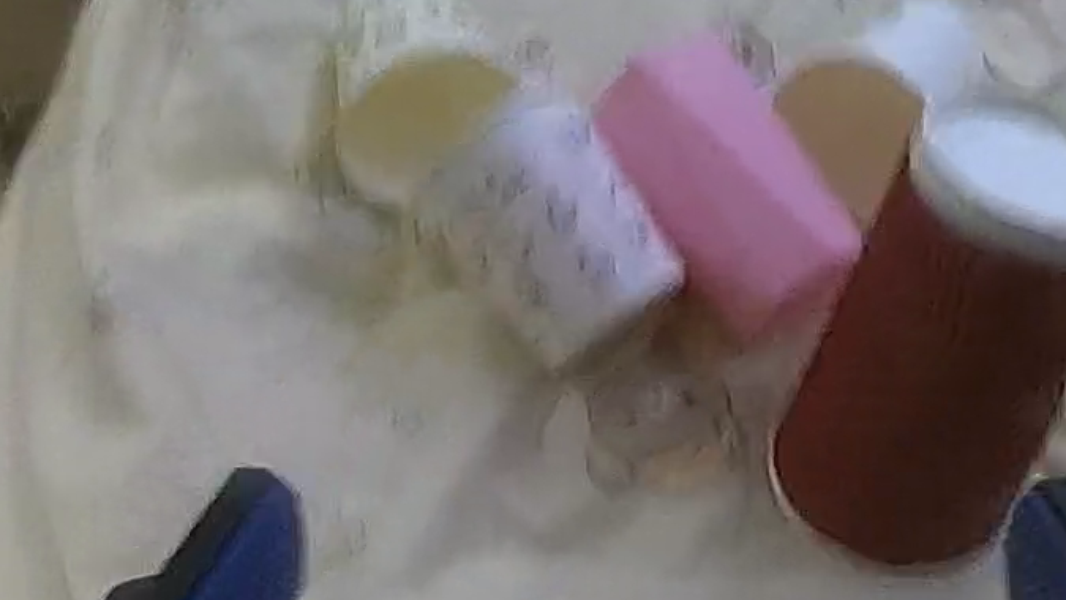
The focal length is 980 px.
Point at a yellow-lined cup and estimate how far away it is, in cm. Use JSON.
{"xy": [420, 75], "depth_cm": 31.9}
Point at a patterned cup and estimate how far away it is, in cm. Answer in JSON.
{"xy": [534, 210], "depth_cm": 29.0}
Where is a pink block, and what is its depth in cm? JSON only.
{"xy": [763, 239], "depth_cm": 31.0}
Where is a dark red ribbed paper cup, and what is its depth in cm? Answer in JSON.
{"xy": [921, 417], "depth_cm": 24.1}
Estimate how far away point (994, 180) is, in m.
0.215
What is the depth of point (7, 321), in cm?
29.9
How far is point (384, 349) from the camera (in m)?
0.320
